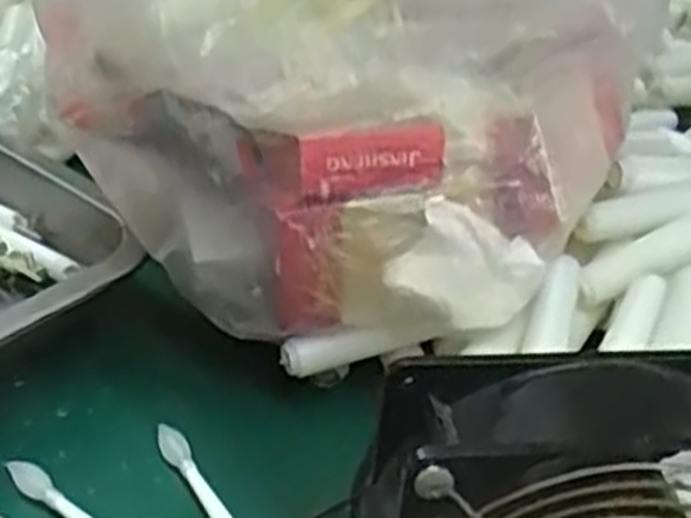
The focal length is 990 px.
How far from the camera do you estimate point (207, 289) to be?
40.5 cm

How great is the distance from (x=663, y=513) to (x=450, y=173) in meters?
0.152

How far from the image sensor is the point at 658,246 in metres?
0.428

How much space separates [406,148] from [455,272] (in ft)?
0.172

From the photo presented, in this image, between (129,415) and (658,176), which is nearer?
(129,415)

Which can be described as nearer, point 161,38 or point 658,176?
point 161,38

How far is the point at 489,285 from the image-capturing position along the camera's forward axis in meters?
0.386

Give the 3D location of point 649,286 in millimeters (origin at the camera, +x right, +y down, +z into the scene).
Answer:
(123, 12, 410)

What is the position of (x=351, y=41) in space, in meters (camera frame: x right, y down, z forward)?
(0.002, -0.080, 0.368)

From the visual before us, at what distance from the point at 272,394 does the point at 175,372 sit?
0.044 meters

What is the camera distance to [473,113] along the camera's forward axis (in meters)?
0.369

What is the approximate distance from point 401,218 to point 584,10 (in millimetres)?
109

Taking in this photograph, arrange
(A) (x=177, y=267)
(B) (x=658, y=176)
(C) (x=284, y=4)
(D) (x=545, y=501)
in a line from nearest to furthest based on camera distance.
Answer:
(D) (x=545, y=501) → (C) (x=284, y=4) → (A) (x=177, y=267) → (B) (x=658, y=176)

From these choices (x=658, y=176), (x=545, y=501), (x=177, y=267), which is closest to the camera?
(x=545, y=501)

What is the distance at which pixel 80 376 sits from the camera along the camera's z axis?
0.424 m

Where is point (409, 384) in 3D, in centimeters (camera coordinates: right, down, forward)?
(1.8, 3.5, 27.5)

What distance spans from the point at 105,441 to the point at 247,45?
6.66 inches

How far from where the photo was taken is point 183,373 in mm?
421

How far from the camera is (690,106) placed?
0.615m

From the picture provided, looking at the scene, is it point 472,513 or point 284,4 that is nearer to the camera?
point 472,513

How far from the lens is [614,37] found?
406 millimetres

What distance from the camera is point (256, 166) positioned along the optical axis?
14.29 inches

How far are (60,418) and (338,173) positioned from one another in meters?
0.161
